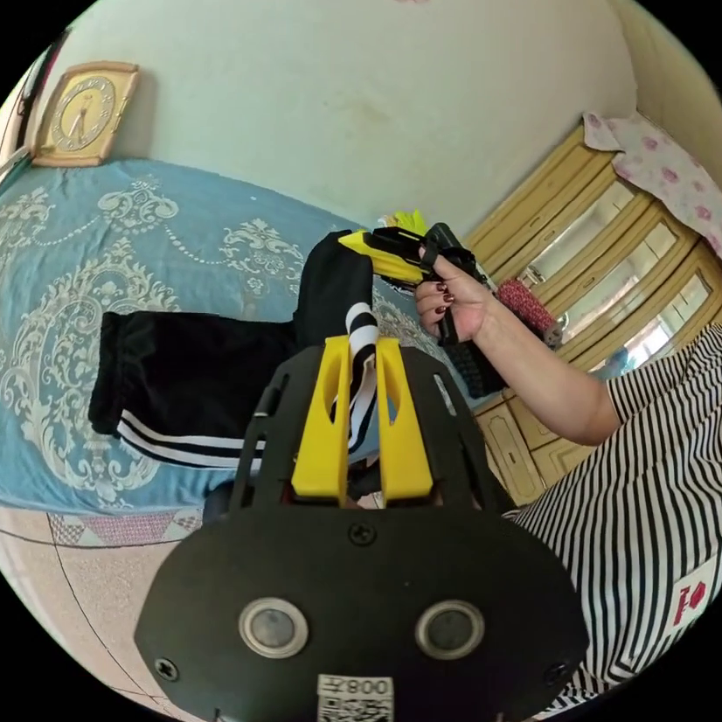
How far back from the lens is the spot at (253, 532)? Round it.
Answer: 5 cm
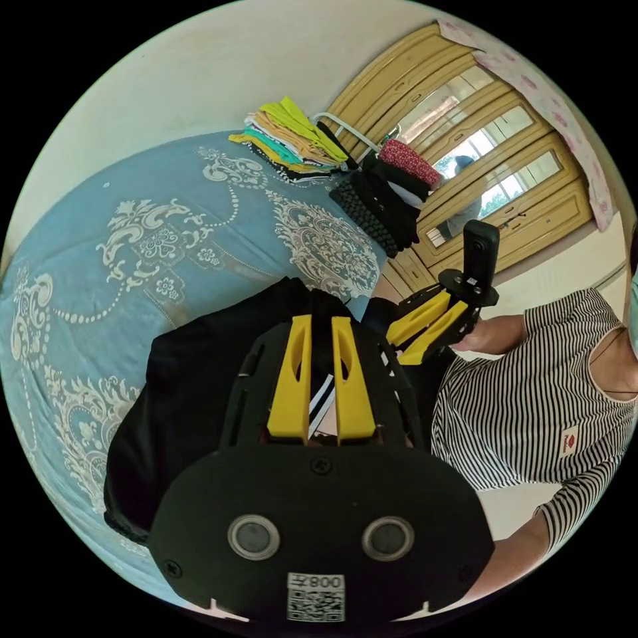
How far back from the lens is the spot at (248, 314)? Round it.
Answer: 36 cm
